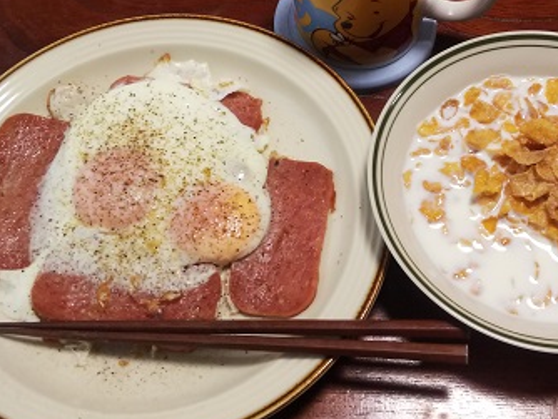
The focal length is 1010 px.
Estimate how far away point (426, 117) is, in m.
0.509
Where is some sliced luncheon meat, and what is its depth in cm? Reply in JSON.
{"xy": [286, 242], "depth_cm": 49.5}
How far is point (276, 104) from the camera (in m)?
0.537
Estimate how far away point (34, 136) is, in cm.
52.0
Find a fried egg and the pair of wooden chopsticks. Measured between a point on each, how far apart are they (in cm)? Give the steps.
Fried egg: at (152, 187), depth ≈ 50.5 cm
Pair of wooden chopsticks: at (268, 336), depth ≈ 45.0 cm
Difference in the image plane ≈ 8.8 cm
Depth difference = 50.5 − 45.0 = 5.5 cm
Total distance = √(difference in the image plane² + depth difference²) = √(8.8² + 5.5²) = 10.4 cm
